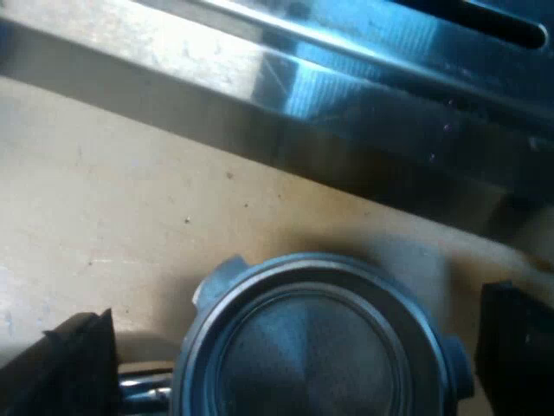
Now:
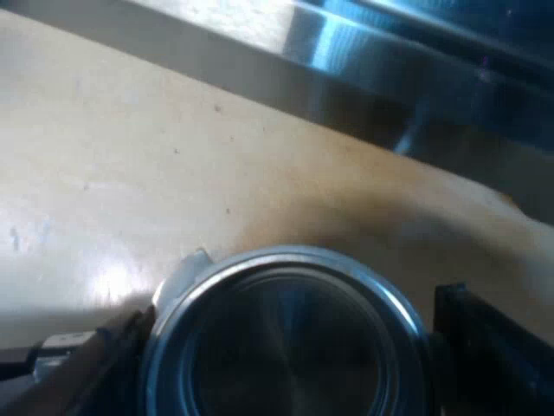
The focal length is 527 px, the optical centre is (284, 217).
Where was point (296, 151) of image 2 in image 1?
[314, 216]
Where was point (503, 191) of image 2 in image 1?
[529, 253]
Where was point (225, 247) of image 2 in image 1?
hidden
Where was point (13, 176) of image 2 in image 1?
[8, 252]
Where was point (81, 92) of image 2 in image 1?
[84, 161]
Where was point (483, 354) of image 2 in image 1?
on the gripper
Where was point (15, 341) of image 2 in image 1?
out of view
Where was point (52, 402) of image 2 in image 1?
on the gripper
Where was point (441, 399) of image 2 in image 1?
out of view
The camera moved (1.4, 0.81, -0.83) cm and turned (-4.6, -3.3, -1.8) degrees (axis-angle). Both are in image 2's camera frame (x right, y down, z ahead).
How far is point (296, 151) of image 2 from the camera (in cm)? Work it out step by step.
Match in image 1: (314, 216)
Lens distortion: small
Without the rotation = (314, 216) rotated by (4.6, 3.3, 1.8) degrees = (345, 175)
Disparity in x = 345 - 296 = 49 px
Pixels from centre = 345 - 284 = 61 px
Depth = (focal length * move right - pixels from centre * move ahead) / disparity = (527 * 1.4 - 61 * (-0.83)) / 49 = (737.8 - (-50.63)) / 49 = 788.43 / 49 = 16.1 cm
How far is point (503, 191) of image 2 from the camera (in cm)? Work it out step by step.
Match in image 1: (529, 253)
Lens distortion: small
Without the rotation = (529, 253) rotated by (4.6, 3.3, 1.8) degrees = (566, 219)
Disparity in x = 566 - 503 = 63 px
Pixels from centre = 566 - 284 = 282 px
Depth = (focal length * move right - pixels from centre * move ahead) / disparity = (527 * 1.4 - 282 * (-0.83)) / 63 = (737.8 - (-234.06)) / 63 = 971.86 / 63 = 15.4 cm
